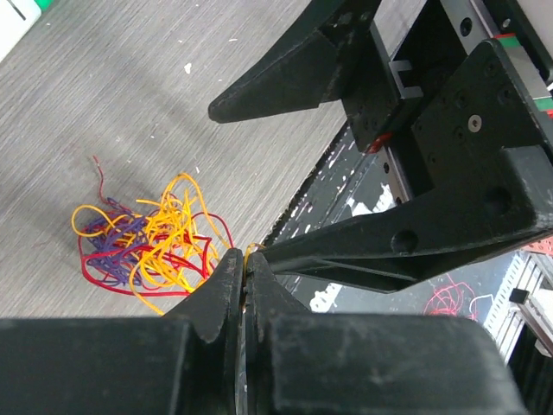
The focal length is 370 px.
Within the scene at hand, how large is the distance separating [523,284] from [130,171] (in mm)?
774

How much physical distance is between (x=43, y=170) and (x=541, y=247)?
0.805 m

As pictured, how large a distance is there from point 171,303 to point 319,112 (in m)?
0.293

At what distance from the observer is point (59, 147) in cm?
32.4

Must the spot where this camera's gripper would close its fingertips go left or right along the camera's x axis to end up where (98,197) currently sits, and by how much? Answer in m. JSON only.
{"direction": "left", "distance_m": 0.157}

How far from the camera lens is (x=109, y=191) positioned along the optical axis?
35.0 centimetres

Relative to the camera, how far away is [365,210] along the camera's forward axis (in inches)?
20.88

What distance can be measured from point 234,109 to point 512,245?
0.469 ft

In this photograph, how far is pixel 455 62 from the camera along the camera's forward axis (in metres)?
0.151

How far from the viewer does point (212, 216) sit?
410 millimetres

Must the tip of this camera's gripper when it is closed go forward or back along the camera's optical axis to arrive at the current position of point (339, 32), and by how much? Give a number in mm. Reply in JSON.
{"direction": "forward", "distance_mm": 22}

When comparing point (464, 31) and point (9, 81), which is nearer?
point (464, 31)

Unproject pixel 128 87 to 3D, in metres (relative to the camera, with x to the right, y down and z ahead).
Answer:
(-0.145, -0.117, 0.355)

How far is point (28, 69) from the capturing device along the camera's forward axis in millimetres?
308

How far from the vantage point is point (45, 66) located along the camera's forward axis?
315mm

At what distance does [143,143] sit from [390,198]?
1.166ft

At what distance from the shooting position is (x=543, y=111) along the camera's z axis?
109 mm

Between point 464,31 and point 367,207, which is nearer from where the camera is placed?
point 464,31

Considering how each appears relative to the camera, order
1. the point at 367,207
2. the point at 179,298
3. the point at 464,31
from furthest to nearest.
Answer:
the point at 367,207
the point at 179,298
the point at 464,31

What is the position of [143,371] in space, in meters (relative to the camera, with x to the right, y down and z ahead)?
(-0.011, 0.014, 0.030)

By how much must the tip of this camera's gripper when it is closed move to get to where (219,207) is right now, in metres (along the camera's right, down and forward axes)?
(-0.050, -0.018, 0.266)

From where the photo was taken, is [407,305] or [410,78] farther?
[407,305]

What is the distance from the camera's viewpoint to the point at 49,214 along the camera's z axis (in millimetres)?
323

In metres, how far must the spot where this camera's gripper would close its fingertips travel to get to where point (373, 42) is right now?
0.116

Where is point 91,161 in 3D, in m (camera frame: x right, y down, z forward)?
(-0.175, -0.044, 0.340)

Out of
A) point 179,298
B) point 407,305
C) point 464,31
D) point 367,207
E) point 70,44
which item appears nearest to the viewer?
point 464,31

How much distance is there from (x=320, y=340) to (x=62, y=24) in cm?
39.1
